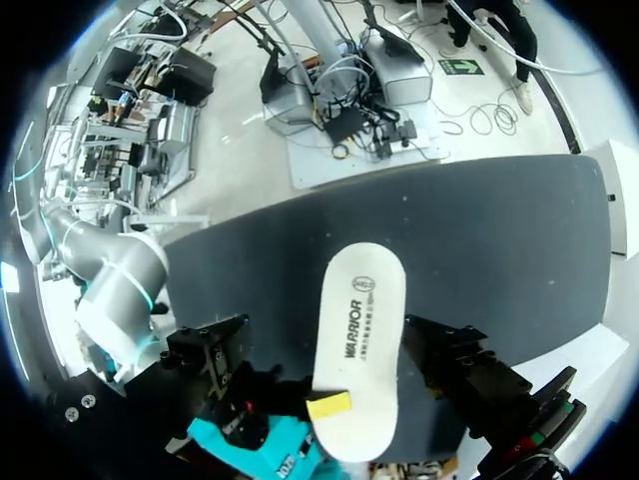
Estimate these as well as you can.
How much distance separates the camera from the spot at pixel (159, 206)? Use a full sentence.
Measured from the camera, the spot at pixel (159, 206) is 1.68 metres away.

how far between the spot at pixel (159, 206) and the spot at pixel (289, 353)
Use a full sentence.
The straight-line distance between the spot at pixel (159, 206) and the spot at pixel (289, 353) is 2.27 metres.

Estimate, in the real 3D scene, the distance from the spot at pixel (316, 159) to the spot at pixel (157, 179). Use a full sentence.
A string stretched from the spot at pixel (316, 159) to the spot at pixel (157, 179) would measure 1.82 metres.

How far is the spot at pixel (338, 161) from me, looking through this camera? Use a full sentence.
The spot at pixel (338, 161) has a depth from the camera of 0.95 metres.

